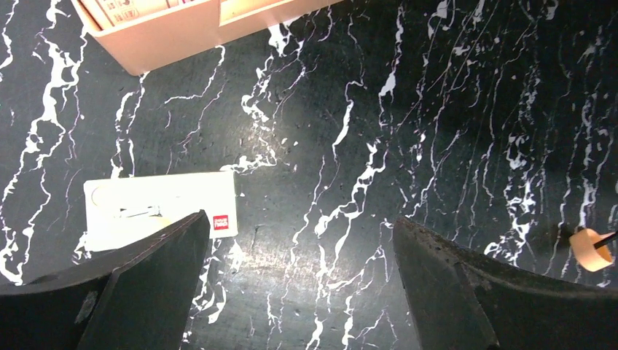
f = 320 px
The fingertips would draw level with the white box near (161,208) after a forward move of 0.058 meters.
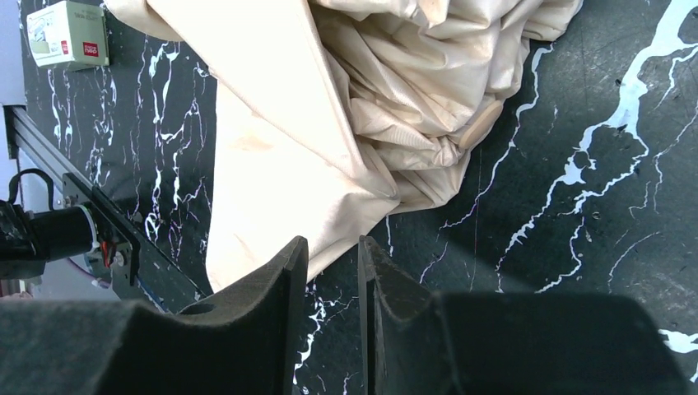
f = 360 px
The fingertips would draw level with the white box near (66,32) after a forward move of 0.269 meters.
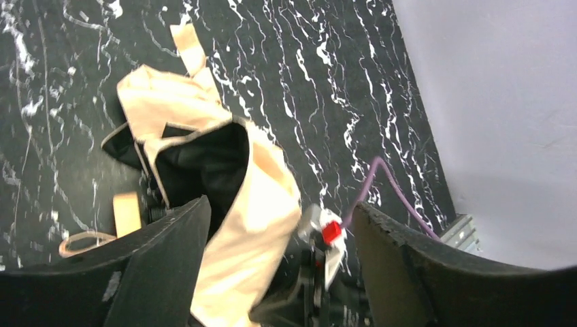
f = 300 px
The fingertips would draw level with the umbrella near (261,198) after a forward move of 0.040 meters.
